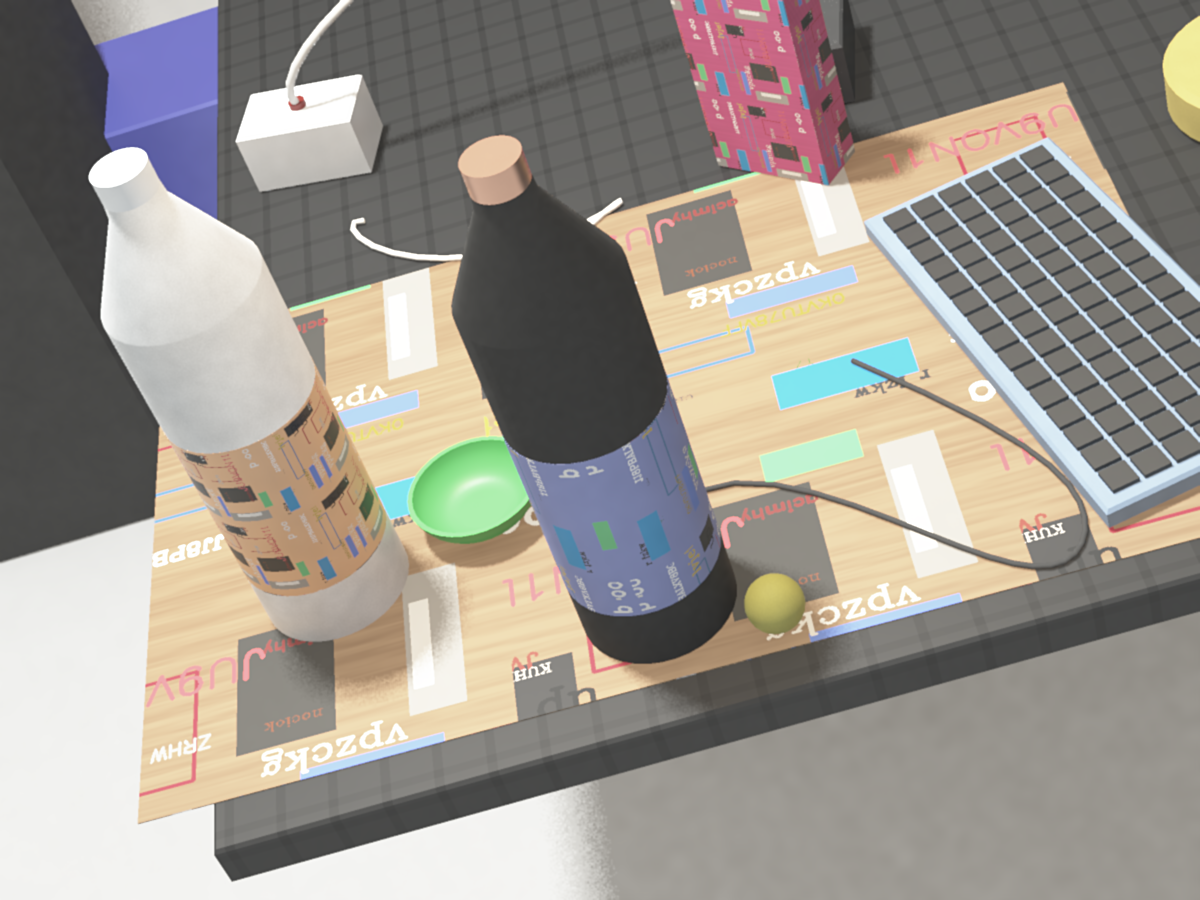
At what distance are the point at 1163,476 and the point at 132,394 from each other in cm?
163.6

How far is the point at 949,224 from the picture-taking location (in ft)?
4.352

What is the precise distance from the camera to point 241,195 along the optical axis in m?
1.591

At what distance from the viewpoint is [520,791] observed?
45.37 inches

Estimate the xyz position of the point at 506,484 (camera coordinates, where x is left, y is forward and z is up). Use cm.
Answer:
(5.5, 128.8, -2.0)

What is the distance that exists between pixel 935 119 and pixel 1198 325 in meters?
0.291

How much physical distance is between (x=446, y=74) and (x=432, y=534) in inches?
19.97

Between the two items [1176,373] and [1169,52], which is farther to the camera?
[1169,52]

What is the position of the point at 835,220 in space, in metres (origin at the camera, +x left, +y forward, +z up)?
(-0.150, 1.386, 0.146)

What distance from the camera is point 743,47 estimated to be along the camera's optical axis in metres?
1.363

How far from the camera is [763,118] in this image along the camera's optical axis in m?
1.400

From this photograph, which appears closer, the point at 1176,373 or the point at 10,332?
the point at 1176,373

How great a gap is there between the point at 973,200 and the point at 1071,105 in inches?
4.81

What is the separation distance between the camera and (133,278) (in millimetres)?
1080

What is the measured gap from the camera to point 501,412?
105.6 cm

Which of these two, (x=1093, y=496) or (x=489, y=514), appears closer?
(x=1093, y=496)

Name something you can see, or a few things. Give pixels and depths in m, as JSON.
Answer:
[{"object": "bowl", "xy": [468, 492], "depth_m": 1.292}, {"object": "ball", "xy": [774, 603], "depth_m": 1.133}]

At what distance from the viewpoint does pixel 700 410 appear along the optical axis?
4.246ft
